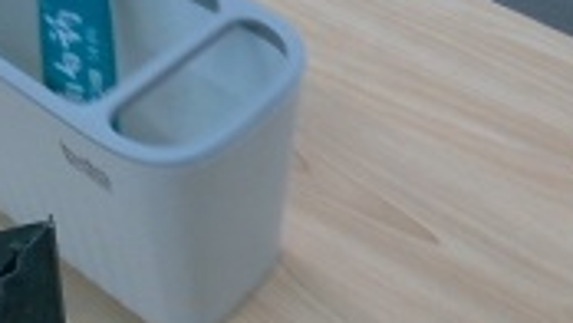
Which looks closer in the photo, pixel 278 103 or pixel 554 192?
pixel 278 103

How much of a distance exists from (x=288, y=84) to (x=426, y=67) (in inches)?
7.99

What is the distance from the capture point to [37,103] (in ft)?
0.710

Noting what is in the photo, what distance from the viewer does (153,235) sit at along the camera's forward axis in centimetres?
23.1

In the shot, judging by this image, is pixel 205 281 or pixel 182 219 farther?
pixel 205 281

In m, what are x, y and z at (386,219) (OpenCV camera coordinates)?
(0.048, 0.028, 0.336)

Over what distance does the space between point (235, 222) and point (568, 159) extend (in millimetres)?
204

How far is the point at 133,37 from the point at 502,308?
0.630 ft

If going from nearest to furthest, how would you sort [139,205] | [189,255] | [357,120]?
[139,205] → [189,255] → [357,120]

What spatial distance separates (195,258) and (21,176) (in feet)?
0.248

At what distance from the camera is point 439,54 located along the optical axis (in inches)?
16.43

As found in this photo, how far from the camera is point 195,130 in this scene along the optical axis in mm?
262

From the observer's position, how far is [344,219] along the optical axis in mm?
335

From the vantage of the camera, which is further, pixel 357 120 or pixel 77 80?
pixel 357 120

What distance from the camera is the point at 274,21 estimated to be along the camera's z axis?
0.244 m

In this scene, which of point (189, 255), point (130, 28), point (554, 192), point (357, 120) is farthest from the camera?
point (357, 120)

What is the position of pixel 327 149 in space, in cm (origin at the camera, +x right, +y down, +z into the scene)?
(2.1, -0.5, 36.4)

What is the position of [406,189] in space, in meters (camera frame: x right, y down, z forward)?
(0.059, 0.014, 0.348)

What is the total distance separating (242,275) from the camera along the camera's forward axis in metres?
0.283

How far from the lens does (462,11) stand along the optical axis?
1.466ft

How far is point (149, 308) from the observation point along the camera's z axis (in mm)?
277

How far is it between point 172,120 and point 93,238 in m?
0.055

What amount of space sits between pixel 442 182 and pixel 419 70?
0.272ft
